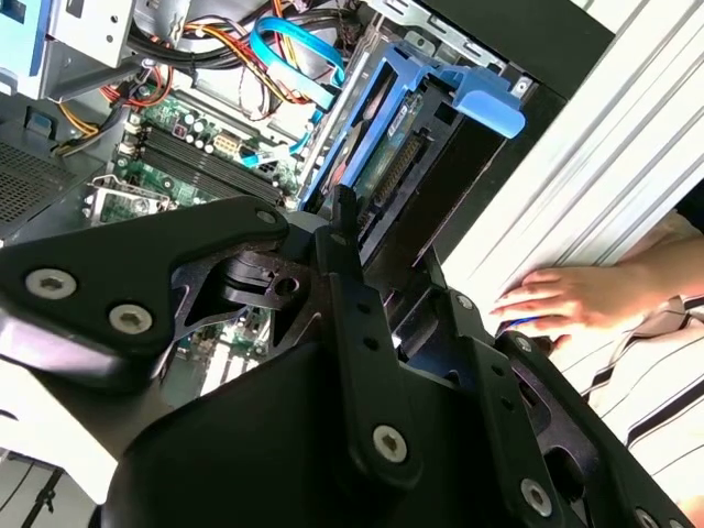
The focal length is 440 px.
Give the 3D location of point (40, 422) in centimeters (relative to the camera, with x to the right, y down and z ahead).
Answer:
(-4.5, 2.3, 6.3)

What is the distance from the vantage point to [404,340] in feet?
0.457

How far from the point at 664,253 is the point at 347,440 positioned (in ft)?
1.796

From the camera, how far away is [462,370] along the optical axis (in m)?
0.098

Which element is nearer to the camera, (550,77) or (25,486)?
(550,77)

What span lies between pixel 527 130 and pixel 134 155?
0.326m

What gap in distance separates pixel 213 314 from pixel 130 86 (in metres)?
0.329

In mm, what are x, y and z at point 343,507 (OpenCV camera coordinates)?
(-1, 35, 61)

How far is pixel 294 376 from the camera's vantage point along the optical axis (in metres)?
0.077

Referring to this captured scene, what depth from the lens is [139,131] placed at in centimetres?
37.6

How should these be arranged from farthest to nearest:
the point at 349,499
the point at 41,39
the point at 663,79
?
the point at 663,79
the point at 41,39
the point at 349,499

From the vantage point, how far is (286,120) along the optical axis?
0.396m

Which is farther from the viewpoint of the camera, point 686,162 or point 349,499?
point 686,162

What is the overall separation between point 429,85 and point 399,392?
100 millimetres

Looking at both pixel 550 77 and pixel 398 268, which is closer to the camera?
pixel 398 268

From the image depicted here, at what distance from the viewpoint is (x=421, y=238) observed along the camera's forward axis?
137 mm

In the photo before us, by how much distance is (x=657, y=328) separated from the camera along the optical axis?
51.3cm

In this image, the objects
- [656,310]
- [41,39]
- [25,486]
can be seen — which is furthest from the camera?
[25,486]

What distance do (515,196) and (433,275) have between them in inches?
13.83

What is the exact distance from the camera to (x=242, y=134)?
0.397m

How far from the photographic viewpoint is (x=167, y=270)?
0.259 feet

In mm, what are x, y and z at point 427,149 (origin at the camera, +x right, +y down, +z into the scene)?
(23, -34, 129)

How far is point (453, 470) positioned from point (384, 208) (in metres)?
0.085
